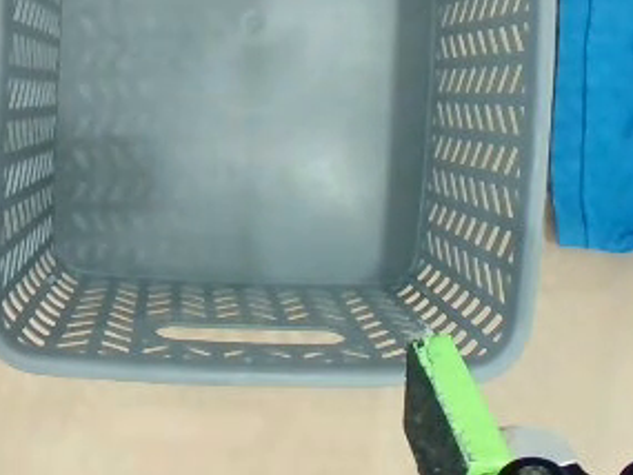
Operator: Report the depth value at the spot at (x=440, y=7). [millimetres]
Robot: 416 mm
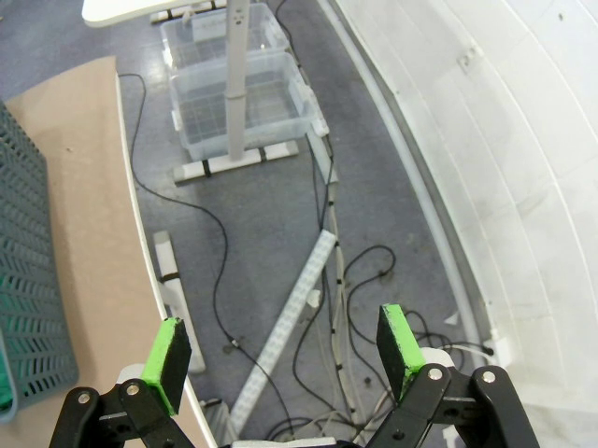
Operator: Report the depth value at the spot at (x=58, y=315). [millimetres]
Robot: 274 mm
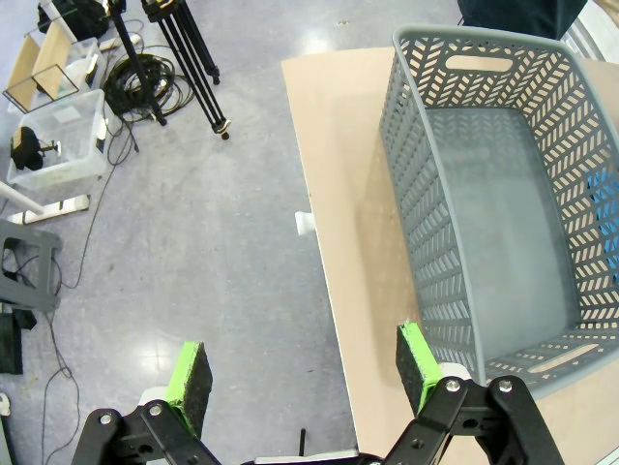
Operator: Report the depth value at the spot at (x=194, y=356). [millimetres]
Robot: 116 mm
